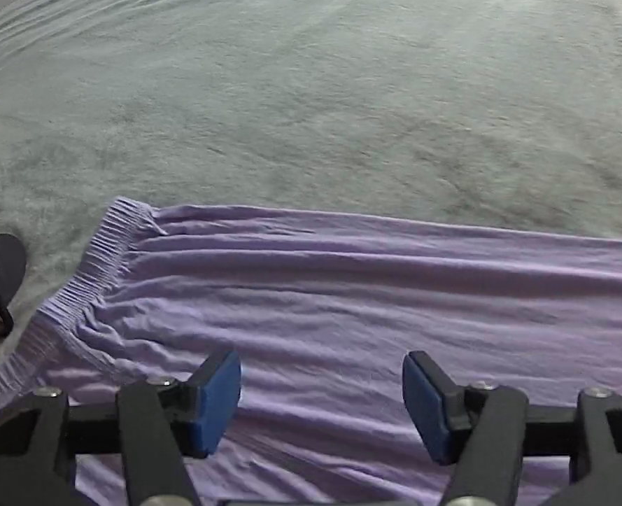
When point (526, 358) and point (108, 110) are compared by camera distance, the farther is point (108, 110).
Going straight from point (108, 110) to point (597, 162) covers 421 mm.
The camera sees point (320, 89) at a depth of 415 mm.
From the look of it, point (12, 446) is 70 mm from the camera.
Point (597, 162) lies at roughly 314 mm from the camera.
The depth of point (201, 438) is 95 mm.
The distance between the camera and point (408, 327) comes out to 259 mm.
A string stretched from point (12, 446) to point (408, 327) would measure 212 mm.
